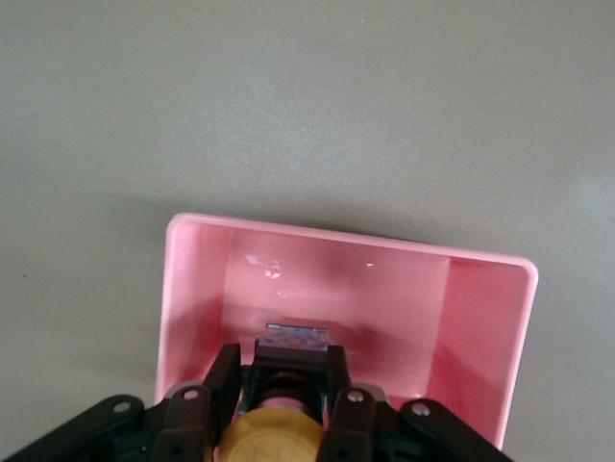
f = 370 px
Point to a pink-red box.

(340, 278)

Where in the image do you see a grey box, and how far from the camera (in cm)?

No grey box visible

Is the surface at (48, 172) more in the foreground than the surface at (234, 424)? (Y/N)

N

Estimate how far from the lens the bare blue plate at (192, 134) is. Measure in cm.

Not found

